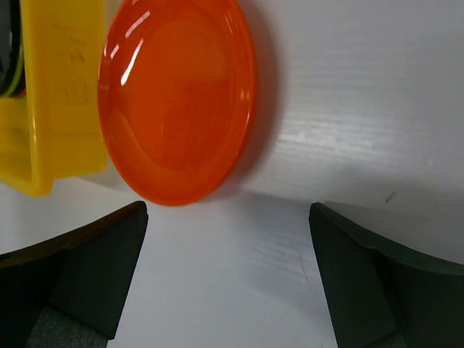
(1) If the camera had to face the plastic bin at 51,135 squarely, which way would it rotate, left or right?
Solution: left
(2) If the plastic bin at 51,135 were slid sideways to the nearer side edge of the photo, which edge would it reach, right or left?
Solution: left
